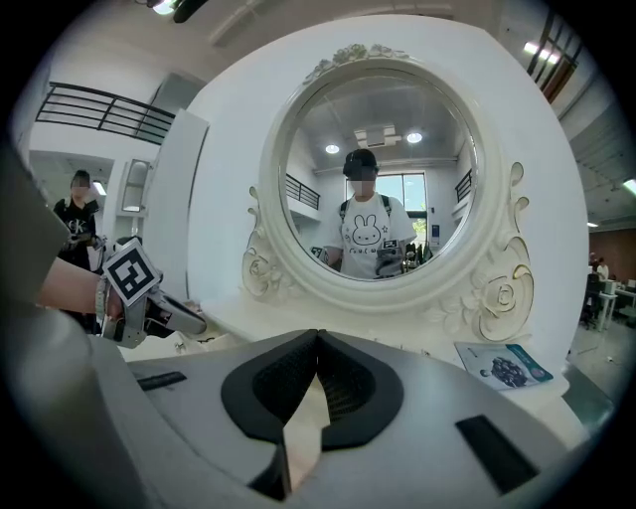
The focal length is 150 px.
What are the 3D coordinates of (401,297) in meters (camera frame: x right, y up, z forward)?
(0.134, -0.071, 0.217)

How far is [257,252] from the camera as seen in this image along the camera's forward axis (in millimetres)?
386

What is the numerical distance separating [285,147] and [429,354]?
56.4 centimetres

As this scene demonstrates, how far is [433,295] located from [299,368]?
0.728ft

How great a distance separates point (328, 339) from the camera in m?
0.094

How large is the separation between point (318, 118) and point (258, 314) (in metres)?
0.548

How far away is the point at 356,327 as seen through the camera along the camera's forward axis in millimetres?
264

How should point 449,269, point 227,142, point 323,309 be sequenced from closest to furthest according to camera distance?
point 449,269
point 323,309
point 227,142

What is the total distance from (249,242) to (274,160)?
0.235m

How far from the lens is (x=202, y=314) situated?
1.022 feet

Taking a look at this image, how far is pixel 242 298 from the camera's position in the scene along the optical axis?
39.9cm

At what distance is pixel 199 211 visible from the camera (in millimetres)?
671

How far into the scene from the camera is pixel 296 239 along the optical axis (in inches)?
13.80

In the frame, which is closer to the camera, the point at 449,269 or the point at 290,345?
the point at 290,345

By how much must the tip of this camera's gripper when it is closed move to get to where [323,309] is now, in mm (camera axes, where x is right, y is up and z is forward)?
(18, -63, 191)

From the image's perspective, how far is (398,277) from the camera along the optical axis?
23.6cm

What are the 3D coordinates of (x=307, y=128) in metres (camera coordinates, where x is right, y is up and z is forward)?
(-0.032, 0.365, 0.365)

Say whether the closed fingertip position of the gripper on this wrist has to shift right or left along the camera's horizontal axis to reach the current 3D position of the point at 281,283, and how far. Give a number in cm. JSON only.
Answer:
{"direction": "left", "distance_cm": 8.0}

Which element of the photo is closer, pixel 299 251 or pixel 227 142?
pixel 299 251

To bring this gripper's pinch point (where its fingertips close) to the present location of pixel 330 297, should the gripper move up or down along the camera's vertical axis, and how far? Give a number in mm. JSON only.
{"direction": "down", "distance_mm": 32}

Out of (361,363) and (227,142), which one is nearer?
(361,363)

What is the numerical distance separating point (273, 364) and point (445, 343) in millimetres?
280

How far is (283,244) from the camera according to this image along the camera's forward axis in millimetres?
326

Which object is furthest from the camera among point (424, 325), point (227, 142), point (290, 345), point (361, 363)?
point (227, 142)

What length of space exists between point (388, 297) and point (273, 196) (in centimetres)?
33.8

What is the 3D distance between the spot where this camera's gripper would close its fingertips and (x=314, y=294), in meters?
0.194

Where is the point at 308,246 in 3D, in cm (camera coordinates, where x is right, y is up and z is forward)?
(-2.3, 1.7, 34.9)
